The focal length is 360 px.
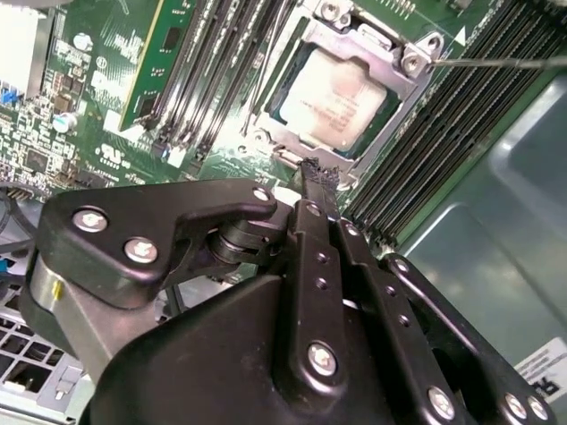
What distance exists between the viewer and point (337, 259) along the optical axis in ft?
0.318

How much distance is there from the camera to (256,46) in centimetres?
16.9

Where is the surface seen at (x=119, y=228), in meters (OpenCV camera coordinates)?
(-0.034, 0.003, 0.072)

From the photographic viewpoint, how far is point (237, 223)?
108 millimetres

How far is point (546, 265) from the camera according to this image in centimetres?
14.1

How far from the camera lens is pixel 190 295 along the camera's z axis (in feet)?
0.907

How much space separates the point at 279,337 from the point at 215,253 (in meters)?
0.046

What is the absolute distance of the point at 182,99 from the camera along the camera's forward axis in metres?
0.181

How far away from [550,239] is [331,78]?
0.118 m

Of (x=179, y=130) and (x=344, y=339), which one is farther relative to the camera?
(x=179, y=130)

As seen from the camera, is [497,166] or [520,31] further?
[497,166]

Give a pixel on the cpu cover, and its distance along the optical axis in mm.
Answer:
(395, 97), 178 mm

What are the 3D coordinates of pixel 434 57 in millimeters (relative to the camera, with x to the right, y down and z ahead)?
(73, -75, 171)

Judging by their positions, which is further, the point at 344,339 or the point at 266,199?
the point at 266,199

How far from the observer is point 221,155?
201 mm

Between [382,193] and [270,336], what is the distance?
0.506 feet

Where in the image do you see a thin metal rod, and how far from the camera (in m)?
[508,62], 0.170 m

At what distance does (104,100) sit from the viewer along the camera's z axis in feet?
0.611

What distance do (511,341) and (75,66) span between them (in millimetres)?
235
